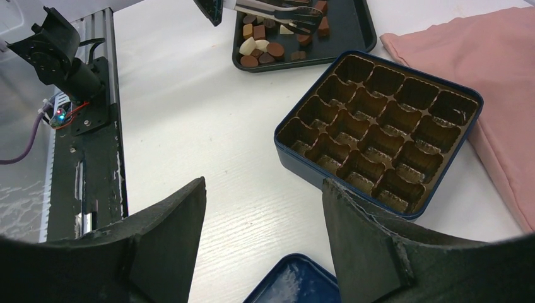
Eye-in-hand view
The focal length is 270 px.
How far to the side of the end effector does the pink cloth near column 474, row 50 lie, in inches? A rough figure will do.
Right by 11 in.
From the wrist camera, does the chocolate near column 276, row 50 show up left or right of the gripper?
Right.
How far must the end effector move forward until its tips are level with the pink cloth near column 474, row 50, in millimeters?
263 mm.
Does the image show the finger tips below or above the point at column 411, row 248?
Above.
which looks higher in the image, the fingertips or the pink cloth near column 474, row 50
The pink cloth near column 474, row 50.
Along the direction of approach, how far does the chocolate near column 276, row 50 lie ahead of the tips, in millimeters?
351 mm.
